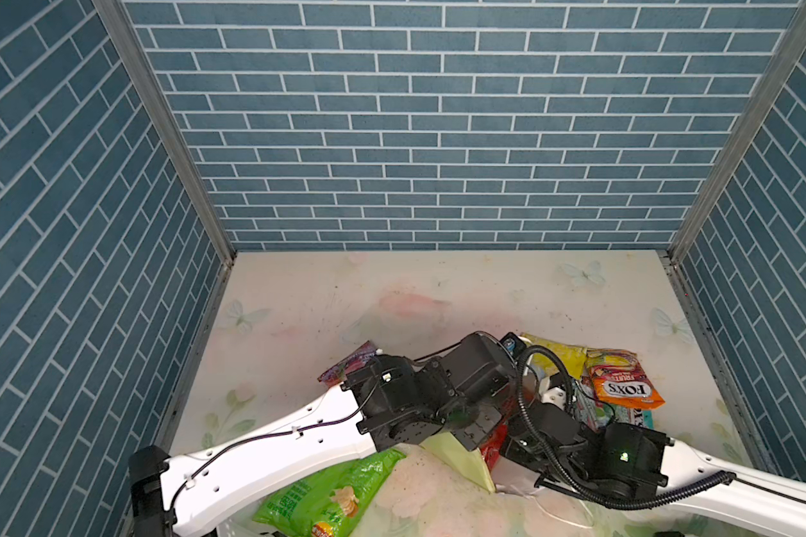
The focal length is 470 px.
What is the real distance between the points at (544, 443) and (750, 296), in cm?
72.9
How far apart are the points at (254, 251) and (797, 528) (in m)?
1.207
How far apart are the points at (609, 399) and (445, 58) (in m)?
0.724
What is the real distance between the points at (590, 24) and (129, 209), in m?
0.903
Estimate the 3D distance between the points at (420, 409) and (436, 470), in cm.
48.9
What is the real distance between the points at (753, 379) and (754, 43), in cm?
65.7
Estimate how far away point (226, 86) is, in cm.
93.2
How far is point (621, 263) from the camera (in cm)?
121.9
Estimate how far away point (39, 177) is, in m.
0.672
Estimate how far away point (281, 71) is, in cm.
90.5
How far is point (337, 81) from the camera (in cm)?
92.2
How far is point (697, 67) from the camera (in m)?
0.908
